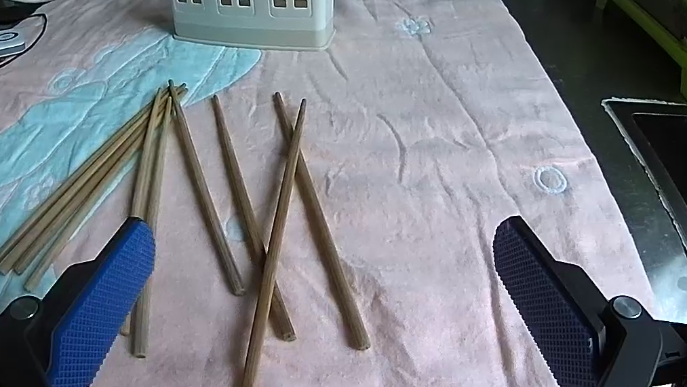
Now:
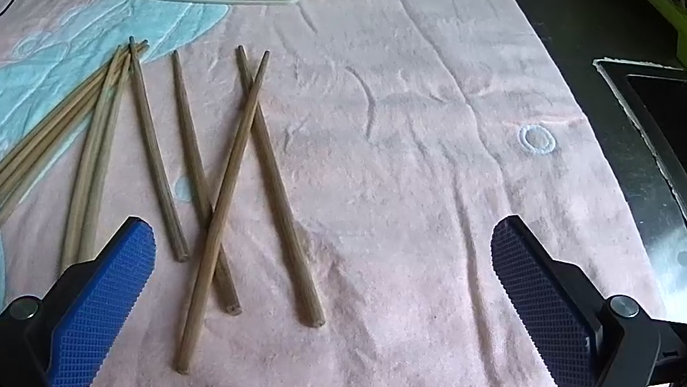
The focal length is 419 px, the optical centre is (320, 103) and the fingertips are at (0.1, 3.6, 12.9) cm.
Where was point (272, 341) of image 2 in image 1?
[324, 363]
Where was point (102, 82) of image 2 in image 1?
[146, 124]
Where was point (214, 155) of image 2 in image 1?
[261, 198]
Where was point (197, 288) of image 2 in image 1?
[257, 320]
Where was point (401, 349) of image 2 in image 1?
[436, 367]
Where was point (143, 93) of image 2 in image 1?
[187, 136]
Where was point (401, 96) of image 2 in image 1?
[428, 142]
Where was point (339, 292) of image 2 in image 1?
[381, 319]
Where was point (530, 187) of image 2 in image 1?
[544, 224]
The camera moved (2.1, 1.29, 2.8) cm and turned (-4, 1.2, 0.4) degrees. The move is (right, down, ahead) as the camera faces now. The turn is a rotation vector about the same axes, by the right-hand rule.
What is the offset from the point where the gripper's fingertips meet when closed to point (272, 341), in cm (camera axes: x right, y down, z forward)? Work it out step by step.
Match in image 1: (324, 363)
Lens distortion: too large to triangulate
Estimated depth ≈ 16.7 cm
Right of the camera ≈ -2.2 cm
Down from the camera ≈ 10.8 cm
From the fingertips = (right, down, depth) - fingertips = (-2.2, 10.8, 16.7) - (0.1, 3.6, 12.9) = (-2.3, 7.2, 3.8) cm
If I closed now, would that point be between the fingertips? no
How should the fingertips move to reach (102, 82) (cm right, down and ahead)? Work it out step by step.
Match in image 1: (146, 124)
Lens distortion: too large to triangulate
Estimated depth ≈ 31.5 cm
Right of the camera ≈ -18.2 cm
Down from the camera ≈ -1.8 cm
From the fingertips = (right, down, depth) - fingertips = (-18.2, -1.8, 31.5) - (0.1, 3.6, 12.9) = (-18.3, -5.4, 18.6) cm
If I closed now, would that point be between the fingertips? no
